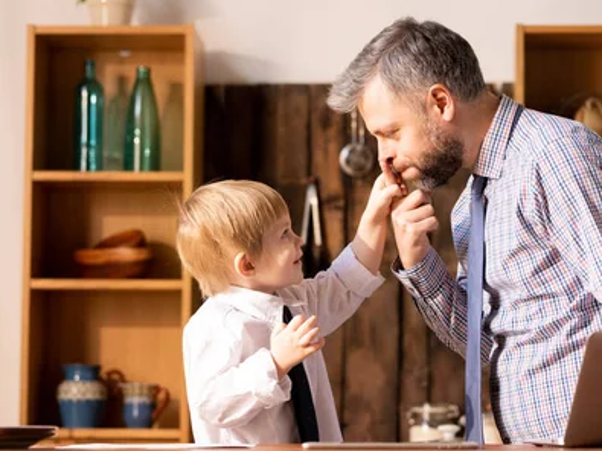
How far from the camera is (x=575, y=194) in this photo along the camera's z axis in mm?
2236

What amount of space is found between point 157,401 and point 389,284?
86cm

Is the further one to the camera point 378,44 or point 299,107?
point 299,107

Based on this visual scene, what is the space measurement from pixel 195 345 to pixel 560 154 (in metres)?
0.71

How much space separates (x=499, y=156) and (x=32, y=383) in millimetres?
2458

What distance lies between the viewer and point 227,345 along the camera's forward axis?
234 cm

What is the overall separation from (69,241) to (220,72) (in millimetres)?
779

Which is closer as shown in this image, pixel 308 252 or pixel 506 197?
pixel 506 197

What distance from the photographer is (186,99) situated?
4.42 metres

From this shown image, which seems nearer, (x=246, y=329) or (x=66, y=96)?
(x=246, y=329)

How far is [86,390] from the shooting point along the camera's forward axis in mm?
4425

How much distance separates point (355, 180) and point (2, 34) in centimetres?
135

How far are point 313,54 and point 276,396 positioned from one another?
261cm

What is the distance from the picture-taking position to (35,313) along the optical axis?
4.51 m

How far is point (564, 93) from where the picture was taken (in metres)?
4.54

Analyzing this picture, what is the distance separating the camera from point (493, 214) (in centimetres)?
246

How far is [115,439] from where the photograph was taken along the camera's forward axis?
440cm

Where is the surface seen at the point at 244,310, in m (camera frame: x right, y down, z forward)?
(-0.10, 0.15, 2.46)

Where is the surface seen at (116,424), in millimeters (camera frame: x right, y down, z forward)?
(-622, 671, 4612)

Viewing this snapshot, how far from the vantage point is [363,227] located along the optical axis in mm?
2603

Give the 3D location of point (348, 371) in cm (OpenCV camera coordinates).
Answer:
(16, 48, 450)
